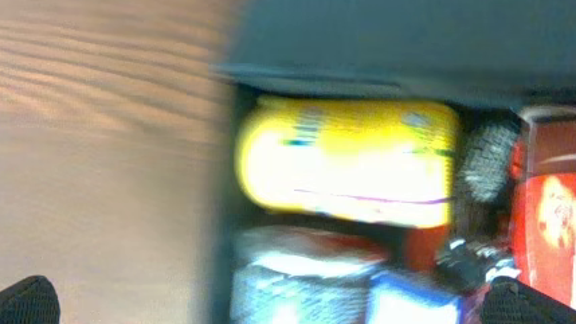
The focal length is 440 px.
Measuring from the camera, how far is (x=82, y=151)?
344mm

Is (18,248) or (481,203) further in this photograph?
(18,248)

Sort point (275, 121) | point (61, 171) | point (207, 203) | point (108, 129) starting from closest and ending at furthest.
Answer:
point (275, 121), point (207, 203), point (108, 129), point (61, 171)

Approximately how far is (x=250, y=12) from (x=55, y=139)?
240 millimetres

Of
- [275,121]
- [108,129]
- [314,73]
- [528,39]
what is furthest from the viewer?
[108,129]

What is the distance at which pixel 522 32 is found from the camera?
15.5 cm

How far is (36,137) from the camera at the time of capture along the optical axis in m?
0.367

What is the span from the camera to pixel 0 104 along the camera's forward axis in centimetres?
38.6

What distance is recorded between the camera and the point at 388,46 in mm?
170

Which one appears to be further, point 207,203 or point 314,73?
point 207,203

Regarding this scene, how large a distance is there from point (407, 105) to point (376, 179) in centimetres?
3.5

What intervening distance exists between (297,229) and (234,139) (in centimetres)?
5.6

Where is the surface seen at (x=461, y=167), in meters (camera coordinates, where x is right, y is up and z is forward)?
(0.074, -0.002, 0.190)

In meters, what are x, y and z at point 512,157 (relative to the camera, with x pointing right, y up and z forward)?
(0.092, 0.002, 0.183)

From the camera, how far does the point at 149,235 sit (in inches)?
12.51

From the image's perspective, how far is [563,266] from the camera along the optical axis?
144 millimetres

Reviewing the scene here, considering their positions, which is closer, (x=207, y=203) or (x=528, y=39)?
(x=528, y=39)

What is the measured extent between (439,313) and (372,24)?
122 millimetres

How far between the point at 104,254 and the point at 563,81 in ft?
1.042

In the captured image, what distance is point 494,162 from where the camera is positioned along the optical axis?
186 mm

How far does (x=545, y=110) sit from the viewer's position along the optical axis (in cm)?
15.2

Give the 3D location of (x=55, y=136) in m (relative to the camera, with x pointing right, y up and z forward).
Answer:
(-0.196, 0.021, 0.357)

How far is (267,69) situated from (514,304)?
13.3cm
